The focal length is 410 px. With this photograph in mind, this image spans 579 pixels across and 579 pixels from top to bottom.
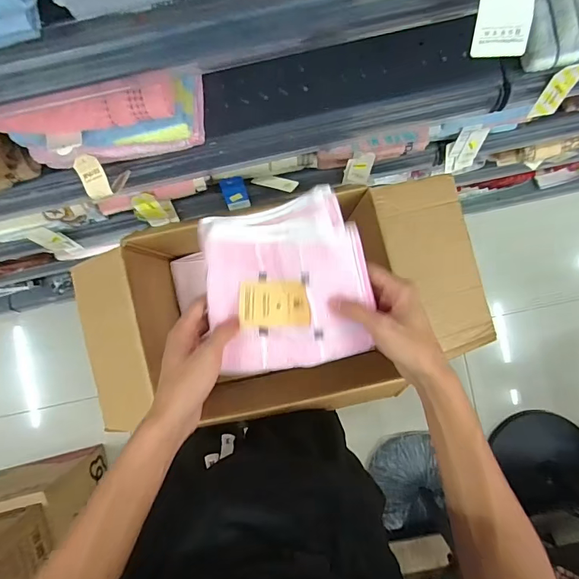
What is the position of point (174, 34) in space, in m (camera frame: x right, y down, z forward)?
(-0.080, -0.178, 0.288)

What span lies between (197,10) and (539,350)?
1.558 meters

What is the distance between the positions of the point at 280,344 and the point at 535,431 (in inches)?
48.68

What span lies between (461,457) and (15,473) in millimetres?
1318

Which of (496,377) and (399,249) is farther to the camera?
(496,377)

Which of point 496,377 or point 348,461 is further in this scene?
point 496,377

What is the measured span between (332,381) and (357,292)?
307 mm

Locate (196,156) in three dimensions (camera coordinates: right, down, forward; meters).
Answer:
(-0.120, -0.171, 0.531)

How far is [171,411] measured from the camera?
38.0cm

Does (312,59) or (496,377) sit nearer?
(312,59)

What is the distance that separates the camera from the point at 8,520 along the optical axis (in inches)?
40.56

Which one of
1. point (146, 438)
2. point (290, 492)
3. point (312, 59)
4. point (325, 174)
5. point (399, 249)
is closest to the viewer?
point (146, 438)

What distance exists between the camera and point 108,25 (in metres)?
0.273

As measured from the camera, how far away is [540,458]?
4.273 feet

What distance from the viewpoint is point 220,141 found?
0.529 meters

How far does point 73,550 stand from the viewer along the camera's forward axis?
0.325 metres

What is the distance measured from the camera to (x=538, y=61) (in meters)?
0.494

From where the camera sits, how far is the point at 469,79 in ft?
1.712

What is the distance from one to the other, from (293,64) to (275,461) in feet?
1.579

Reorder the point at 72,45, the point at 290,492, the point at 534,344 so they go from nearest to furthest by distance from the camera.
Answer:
1. the point at 72,45
2. the point at 290,492
3. the point at 534,344

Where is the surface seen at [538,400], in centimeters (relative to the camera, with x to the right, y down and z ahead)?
(88.3, 39.4, 146.6)

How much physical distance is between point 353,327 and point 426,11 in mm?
286

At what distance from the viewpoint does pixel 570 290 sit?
1648 millimetres
